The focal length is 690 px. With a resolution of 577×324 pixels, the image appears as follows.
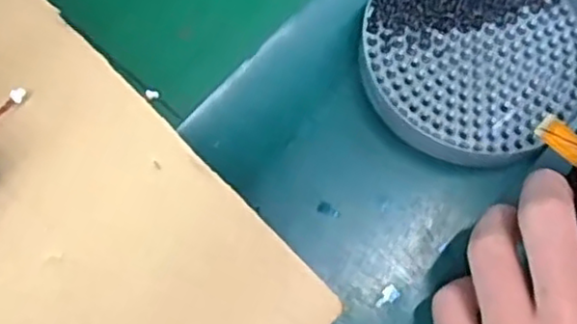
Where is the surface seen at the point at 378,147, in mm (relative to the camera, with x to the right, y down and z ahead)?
(44, -7, 333)

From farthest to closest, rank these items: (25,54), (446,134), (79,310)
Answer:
1. (446,134)
2. (25,54)
3. (79,310)

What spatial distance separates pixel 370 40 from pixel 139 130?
0.124 meters

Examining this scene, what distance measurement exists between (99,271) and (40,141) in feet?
0.200

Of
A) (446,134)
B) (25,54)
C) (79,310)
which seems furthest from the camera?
(446,134)

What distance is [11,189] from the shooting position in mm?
273

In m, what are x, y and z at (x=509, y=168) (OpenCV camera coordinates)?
(0.107, 0.003, 0.329)

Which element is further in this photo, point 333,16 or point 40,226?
point 333,16

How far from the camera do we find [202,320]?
0.255 meters

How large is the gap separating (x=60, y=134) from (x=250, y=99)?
0.092m

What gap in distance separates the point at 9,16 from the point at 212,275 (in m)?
0.147

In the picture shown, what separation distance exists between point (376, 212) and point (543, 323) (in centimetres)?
9.6

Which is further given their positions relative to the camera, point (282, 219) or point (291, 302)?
point (282, 219)

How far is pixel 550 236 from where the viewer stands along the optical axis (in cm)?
25.5

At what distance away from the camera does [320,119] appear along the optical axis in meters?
0.335

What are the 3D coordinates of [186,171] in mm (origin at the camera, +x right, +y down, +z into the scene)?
(-41, 4, 276)

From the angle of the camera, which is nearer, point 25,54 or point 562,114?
point 25,54

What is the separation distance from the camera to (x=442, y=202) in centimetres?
32.4

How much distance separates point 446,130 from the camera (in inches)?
12.82

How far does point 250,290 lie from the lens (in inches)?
10.18

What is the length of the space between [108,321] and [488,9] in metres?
0.232

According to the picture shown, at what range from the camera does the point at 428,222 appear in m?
0.321

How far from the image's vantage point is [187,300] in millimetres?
258
